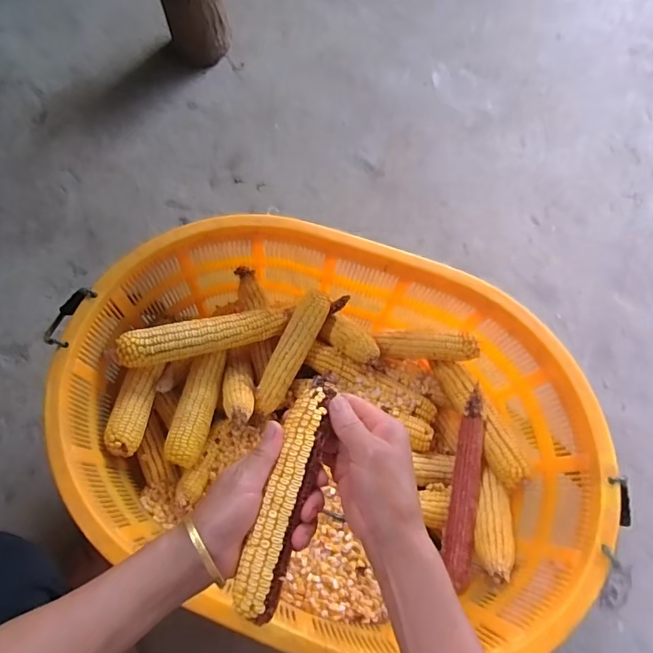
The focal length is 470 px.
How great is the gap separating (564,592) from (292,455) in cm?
35.8

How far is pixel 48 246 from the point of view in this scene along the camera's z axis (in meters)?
0.908

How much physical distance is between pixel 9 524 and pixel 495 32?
1.666 metres

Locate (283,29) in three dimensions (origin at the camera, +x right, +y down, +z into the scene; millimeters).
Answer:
(-129, -784, 1237)

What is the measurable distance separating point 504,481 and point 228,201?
2.510ft

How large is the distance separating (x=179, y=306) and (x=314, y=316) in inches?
8.50

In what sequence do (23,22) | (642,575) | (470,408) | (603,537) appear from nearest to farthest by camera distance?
(603,537)
(470,408)
(642,575)
(23,22)

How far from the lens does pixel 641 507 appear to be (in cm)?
90.4

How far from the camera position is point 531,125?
49.11 inches

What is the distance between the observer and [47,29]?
1.203 m

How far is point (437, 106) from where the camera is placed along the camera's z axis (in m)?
1.226

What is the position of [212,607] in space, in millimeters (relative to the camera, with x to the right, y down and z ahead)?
(-119, 281, 450)

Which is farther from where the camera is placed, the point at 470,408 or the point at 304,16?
the point at 304,16

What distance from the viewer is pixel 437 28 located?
1353 mm

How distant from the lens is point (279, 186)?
105.8 centimetres

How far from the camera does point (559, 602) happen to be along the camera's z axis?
1.697 ft

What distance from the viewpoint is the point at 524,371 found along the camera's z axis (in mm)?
654

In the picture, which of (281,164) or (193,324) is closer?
(193,324)

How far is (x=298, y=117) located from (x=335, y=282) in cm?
61.8

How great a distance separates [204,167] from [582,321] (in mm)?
873

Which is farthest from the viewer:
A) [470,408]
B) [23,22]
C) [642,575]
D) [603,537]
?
[23,22]

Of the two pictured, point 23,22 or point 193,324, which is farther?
point 23,22

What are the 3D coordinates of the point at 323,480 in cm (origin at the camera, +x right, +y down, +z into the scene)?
(-0.7, 12.6, 38.1)
